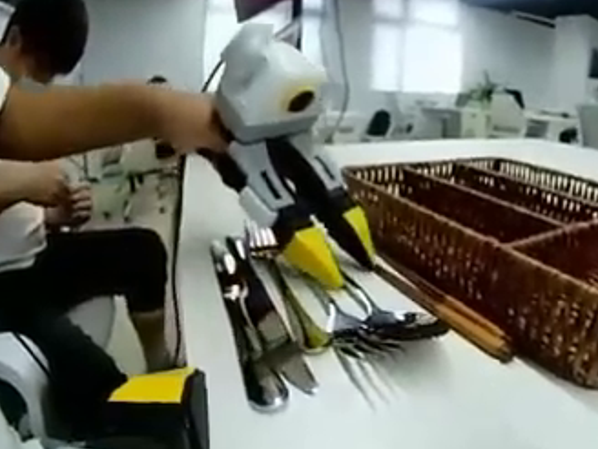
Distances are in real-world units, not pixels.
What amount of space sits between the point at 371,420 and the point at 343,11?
4594 mm

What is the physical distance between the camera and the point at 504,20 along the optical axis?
4375 mm

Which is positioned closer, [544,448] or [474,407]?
[544,448]

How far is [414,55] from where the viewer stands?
4.301m

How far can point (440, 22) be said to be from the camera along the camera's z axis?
167.02 inches

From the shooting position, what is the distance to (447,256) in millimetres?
249

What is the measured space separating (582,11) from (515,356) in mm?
5922

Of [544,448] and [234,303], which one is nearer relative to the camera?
[544,448]

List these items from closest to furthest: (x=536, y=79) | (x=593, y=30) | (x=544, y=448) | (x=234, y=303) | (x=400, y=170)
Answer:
1. (x=544, y=448)
2. (x=234, y=303)
3. (x=400, y=170)
4. (x=593, y=30)
5. (x=536, y=79)

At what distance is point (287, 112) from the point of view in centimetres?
27.9

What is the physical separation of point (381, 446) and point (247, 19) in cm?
137.9

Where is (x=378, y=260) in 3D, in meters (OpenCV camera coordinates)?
(0.068, 0.031, 0.327)

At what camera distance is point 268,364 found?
0.203 metres

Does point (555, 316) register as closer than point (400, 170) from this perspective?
Yes

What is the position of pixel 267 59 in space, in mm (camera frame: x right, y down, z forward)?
(-28, -116, 259)

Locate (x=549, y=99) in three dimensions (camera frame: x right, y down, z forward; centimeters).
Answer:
(360.7, -189.4, 460.1)

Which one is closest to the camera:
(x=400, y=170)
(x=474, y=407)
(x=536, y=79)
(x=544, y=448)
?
(x=544, y=448)

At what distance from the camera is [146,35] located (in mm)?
3666

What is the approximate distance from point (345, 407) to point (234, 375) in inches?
2.53

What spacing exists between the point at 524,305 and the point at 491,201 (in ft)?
0.487

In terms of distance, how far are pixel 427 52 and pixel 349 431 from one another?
4980 millimetres

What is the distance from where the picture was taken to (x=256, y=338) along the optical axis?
0.745ft

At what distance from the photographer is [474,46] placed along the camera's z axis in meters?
4.410
